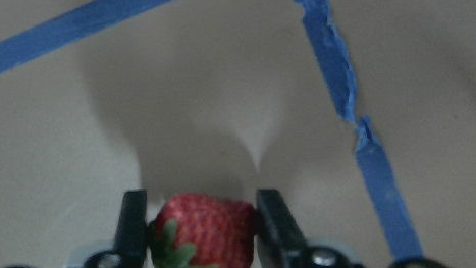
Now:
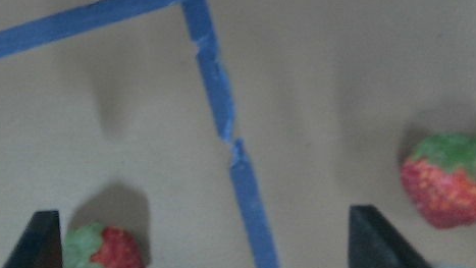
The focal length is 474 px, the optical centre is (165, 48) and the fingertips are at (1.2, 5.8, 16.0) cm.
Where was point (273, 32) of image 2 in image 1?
out of view
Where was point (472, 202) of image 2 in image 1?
out of view
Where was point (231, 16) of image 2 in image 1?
out of view
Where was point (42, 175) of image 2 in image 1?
[131, 174]
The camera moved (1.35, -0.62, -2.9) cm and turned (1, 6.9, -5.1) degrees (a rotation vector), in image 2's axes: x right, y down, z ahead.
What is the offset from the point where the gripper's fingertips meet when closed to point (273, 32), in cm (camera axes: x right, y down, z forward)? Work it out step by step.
In image 1: out of view, so can't triangulate
Estimated depth ≈ 18.3 cm
Right of the camera = (x − centre x) × depth / focal length = (273 − 165) × 18.3 / 474 = 4.2 cm
Down from the camera = (y − centre y) × depth / focal length = (32 − 48) × 18.3 / 474 = -0.6 cm
Offset = (right, down, depth) − fingertips = (4.2, -0.6, 18.3) − (1.2, 5.8, 16.0) = (3.0, -6.4, 2.3) cm
Would closing now pinch that exact spot? no
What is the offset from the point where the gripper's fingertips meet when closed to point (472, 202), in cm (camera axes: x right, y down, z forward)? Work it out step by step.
In image 1: out of view, so can't triangulate
Estimated depth ≈ 16.2 cm
Right of the camera = (x − centre x) × depth / focal length = (472 − 165) × 16.2 / 474 = 10.5 cm
Down from the camera = (y − centre y) × depth / focal length = (202 − 48) × 16.2 / 474 = 5.3 cm
Offset = (right, down, depth) − fingertips = (10.5, 5.3, 16.2) − (1.2, 5.8, 16.0) = (9.3, -0.5, 0.2) cm
Would closing now pinch that exact spot? no
